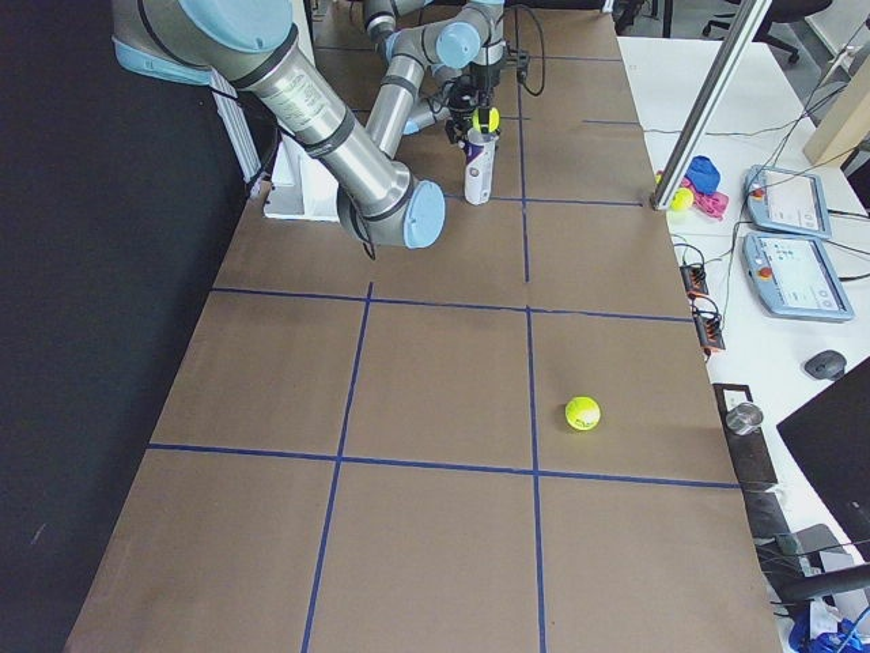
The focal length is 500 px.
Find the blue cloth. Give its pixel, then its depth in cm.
(702, 172), 167.1 cm
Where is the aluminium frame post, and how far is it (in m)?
(741, 30), 1.029 m
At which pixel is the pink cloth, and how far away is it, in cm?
(715, 204), 157.3 cm
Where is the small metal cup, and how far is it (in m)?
(742, 418), 1.079 m
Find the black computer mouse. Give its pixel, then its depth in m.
(825, 365), 1.233 m
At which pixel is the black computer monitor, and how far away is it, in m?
(829, 436), 0.884 m
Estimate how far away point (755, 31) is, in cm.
102.1
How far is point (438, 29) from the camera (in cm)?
99.3
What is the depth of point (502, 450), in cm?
103.0
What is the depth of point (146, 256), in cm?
112.6
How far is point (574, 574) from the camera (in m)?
0.899
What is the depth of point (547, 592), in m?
0.884
